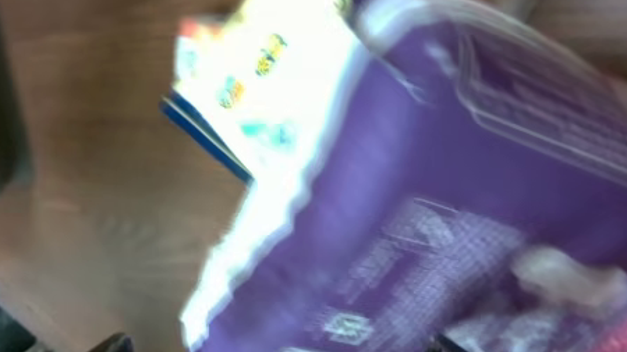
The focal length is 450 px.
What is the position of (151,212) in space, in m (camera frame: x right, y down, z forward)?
(-0.131, 0.029, 0.352)

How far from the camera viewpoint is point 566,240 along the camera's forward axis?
0.095 meters

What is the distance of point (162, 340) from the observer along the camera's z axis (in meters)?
0.395

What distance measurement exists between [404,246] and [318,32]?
0.346 ft

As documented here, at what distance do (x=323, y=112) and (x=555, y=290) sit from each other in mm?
65

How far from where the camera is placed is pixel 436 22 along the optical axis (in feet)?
0.265

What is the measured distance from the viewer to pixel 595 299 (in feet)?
0.350

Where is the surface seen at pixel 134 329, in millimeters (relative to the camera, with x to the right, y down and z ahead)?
(-176, 150, 423)

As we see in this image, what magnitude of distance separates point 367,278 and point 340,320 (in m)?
0.015

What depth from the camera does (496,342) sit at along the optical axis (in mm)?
113

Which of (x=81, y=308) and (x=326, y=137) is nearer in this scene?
(x=326, y=137)

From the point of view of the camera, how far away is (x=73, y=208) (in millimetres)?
439

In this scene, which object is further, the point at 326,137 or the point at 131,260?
the point at 131,260

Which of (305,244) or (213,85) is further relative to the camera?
(213,85)

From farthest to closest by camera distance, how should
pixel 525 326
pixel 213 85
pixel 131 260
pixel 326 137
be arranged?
1. pixel 131 260
2. pixel 213 85
3. pixel 525 326
4. pixel 326 137

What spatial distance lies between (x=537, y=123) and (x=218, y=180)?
23.3 centimetres

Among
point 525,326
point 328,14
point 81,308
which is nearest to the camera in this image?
point 525,326

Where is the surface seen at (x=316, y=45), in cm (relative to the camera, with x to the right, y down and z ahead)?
(0.1, -4.9, 17.1)

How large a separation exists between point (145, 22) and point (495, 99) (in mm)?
274

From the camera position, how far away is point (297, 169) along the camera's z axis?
0.098m

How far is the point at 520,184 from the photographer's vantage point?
8.6 centimetres

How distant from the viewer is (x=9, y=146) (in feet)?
1.556

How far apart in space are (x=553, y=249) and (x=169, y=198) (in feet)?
0.926
